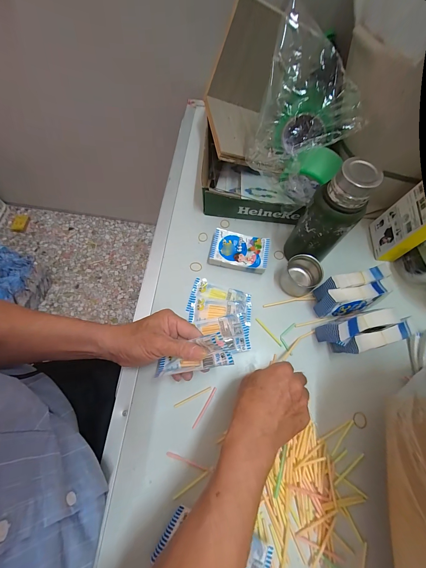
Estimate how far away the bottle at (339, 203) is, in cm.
38.5
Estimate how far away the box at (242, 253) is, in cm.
46.4
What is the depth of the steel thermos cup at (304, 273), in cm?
43.6
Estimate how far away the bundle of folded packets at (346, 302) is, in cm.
41.5
